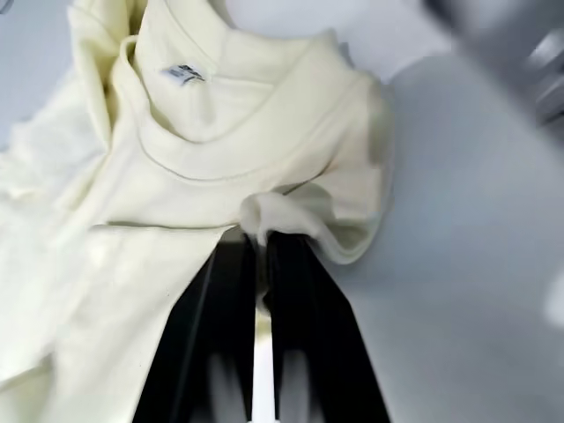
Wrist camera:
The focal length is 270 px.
What's the camera-distance offset of the surface at (120, 248) beyond the surface at (326, 166), in metres? Just the number.
=> 0.054
What's the camera-distance offset of the surface at (75, 290) beyond the surface at (307, 115), in metres? Just the number.
=> 0.062
What's the camera-distance offset of the surface at (57, 178) beyond the surface at (337, 152), in metres? Just the number.
=> 0.111
